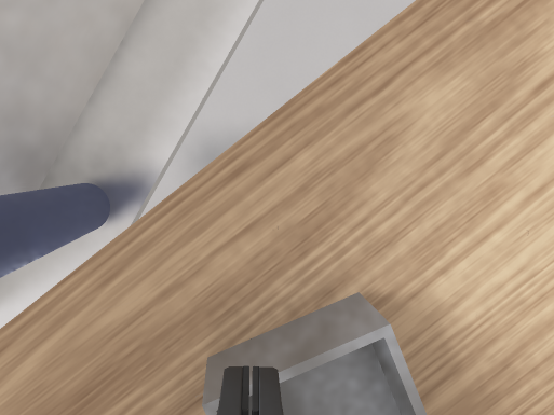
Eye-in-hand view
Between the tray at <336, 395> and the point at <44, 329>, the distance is 5.3 inches.
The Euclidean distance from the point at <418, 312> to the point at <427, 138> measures 3.1 inches.
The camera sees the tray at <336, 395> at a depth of 8.8 inches.
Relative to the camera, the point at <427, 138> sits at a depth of 8.6 inches.
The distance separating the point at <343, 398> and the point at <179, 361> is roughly 3.0 inches.
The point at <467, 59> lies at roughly 8.6 inches from the camera.
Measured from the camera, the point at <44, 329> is 8.3 inches away.
